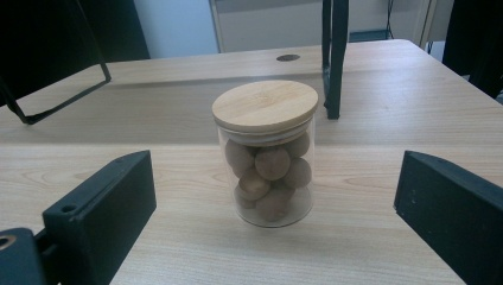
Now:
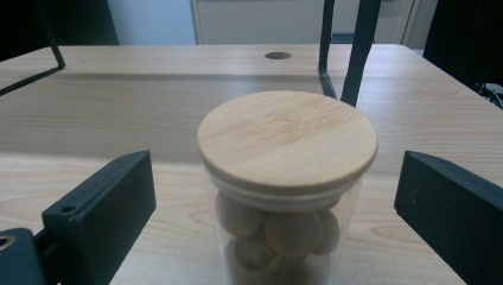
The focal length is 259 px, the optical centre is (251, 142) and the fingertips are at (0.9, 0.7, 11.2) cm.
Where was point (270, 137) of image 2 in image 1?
[254, 105]
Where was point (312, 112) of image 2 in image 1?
[283, 91]
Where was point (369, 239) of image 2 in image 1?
[341, 186]
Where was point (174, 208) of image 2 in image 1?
[201, 172]
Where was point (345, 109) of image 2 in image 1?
[304, 88]
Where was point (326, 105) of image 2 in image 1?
[293, 86]
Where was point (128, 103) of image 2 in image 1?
[163, 104]
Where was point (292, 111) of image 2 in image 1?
[271, 91]
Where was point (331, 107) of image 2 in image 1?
[296, 87]
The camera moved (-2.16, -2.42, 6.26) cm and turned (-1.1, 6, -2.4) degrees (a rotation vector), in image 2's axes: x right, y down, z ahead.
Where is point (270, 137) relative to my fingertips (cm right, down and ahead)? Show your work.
Same point in image 1: (254, 105)
Lens distortion: small
Without the rotation = (254, 105) rotated by (1.1, -6, 2.4) degrees = (228, 99)
Disparity in x = 228 - 270 = -42 px
Pixels from centre = 228 - 251 = -23 px
Depth = (focal length · move right - pixels from centre · move ahead) / disparity = (259 · (-2.16) - (-23) · 6.26) / (-42) = (-559.44 - (-143.98)) / (-42) = -415.46 / (-42) = 9.9 cm
Right of the camera = (x - centre x) · depth / focal length = (270 - 251) · 9.9 / 259 = 0.7 cm
Down from the camera = (y - centre y) · depth / focal length = (137 - 142) · 9.9 / 259 = -0.2 cm
Offset = (right, down, depth) - fingertips = (0.7, -0.2, 9.9) - (0.9, 0.7, 11.2) = (-0.2, -0.9, -1.3) cm
Between the fingers? maybe
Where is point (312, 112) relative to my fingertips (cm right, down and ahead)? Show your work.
Same point in image 1: (283, 91)
Lens distortion: small
Without the rotation = (283, 91) rotated by (1.1, -6, 2.4) degrees = (258, 87)
Disparity in x = 258 - 312 = -54 px
Pixels from centre = 258 - 251 = 7 px
Depth = (focal length · move right - pixels from centre · move ahead) / disparity = (259 · (-2.16) - 7 · 6.26) / (-54) = (-559.44 - 43.82) / (-54) = -603.26 / (-54) = 11.2 cm
Right of the camera = (x - centre x) · depth / focal length = (312 - 251) · 11.2 / 259 = 2.6 cm
Down from the camera = (y - centre y) · depth / focal length = (112 - 142) · 11.2 / 259 = -1.3 cm
Offset = (right, down, depth) - fingertips = (2.6, -1.3, 11.2) - (0.9, 0.7, 11.2) = (1.7, -2.0, 0.0) cm
Between the fingers? no
